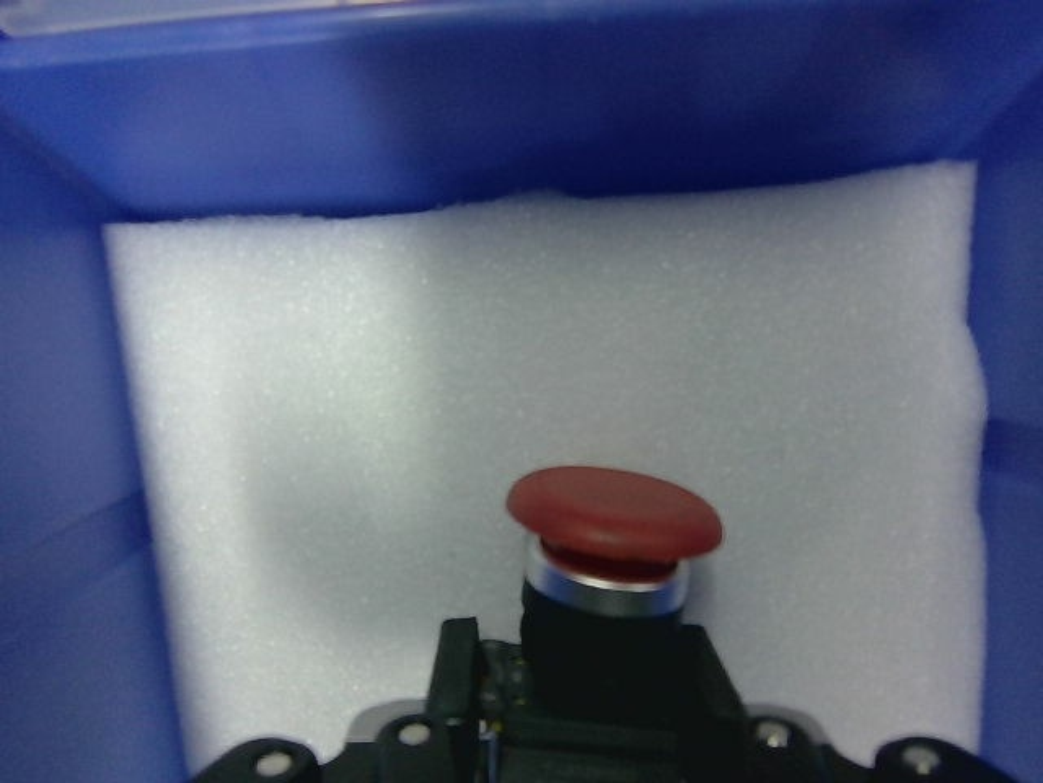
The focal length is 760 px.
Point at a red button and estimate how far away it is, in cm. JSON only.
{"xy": [595, 513], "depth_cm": 12.8}
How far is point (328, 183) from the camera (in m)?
0.142
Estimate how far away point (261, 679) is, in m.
0.158
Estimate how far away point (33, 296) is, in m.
0.125
